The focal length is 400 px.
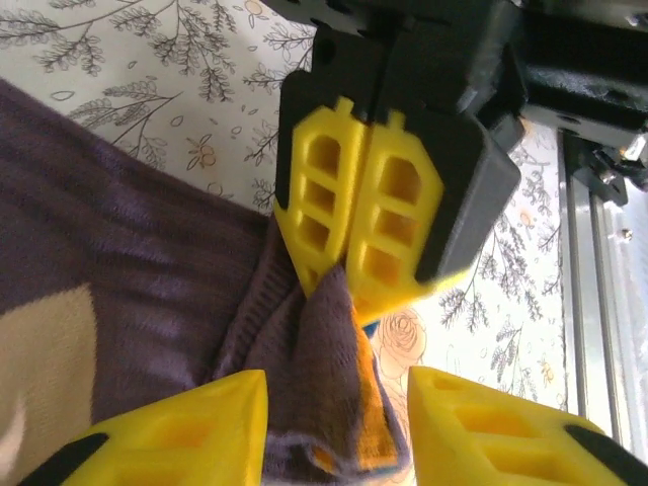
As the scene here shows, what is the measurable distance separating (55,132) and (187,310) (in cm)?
6.7

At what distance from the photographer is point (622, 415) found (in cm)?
22.9

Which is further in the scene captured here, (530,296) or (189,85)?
(530,296)

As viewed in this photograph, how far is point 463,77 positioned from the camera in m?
0.073

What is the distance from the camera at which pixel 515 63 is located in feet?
0.275

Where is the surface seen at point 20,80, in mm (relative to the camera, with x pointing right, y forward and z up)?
(-99, 126, 53)

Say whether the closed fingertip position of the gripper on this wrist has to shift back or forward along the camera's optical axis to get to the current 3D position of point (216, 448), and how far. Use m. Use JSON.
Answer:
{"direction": "back", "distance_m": 0.033}

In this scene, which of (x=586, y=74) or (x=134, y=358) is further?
(x=134, y=358)

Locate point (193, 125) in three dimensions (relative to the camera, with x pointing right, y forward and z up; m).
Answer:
(-0.052, 0.153, 0.046)

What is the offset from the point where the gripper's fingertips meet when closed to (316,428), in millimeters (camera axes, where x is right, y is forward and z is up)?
(-4, 2, -11)

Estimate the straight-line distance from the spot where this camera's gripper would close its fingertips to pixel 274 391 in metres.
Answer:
0.026

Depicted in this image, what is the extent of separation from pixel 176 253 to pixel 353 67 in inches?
2.99

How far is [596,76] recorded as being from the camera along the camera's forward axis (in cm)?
8.4

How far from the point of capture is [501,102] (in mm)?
101

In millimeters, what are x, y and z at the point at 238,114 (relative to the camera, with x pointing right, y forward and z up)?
(-38, 166, 54)

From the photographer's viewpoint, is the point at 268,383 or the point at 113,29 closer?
the point at 268,383

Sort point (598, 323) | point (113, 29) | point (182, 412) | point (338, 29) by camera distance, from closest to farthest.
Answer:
point (182, 412) < point (338, 29) < point (113, 29) < point (598, 323)

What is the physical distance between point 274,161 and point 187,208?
0.050 m

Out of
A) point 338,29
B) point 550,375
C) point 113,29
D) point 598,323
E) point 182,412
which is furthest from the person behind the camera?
point 598,323

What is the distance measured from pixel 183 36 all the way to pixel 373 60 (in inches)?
4.65

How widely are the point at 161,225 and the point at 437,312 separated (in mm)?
126

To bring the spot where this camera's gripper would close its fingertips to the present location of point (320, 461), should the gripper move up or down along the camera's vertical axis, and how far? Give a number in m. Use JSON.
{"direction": "down", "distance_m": 0.022}

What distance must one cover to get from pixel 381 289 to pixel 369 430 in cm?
3.4

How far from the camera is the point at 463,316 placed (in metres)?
0.191

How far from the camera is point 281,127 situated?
0.104 m

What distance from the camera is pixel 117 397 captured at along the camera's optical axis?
4.02 inches

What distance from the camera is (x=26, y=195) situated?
108 millimetres
